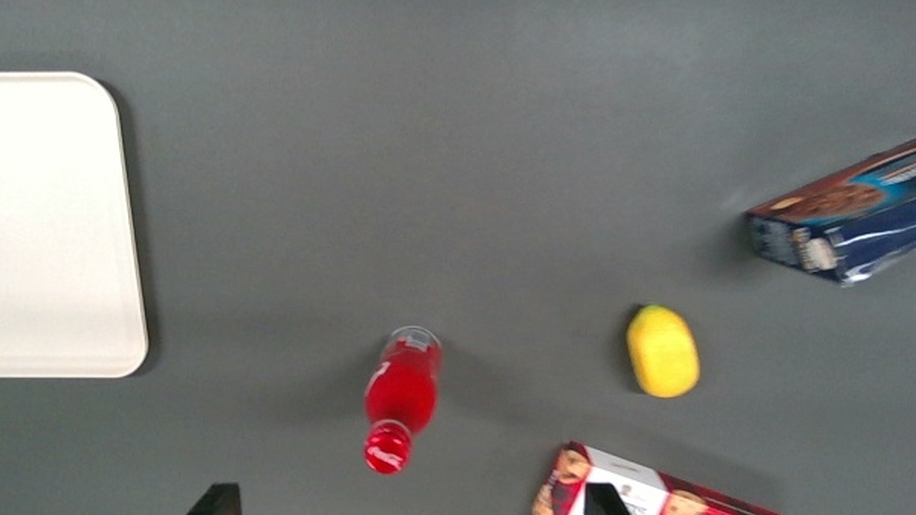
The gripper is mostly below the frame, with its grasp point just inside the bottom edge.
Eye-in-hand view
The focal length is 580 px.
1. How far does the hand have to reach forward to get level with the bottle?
24.9 centimeters
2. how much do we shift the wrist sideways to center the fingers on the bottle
left by 2.1 centimeters
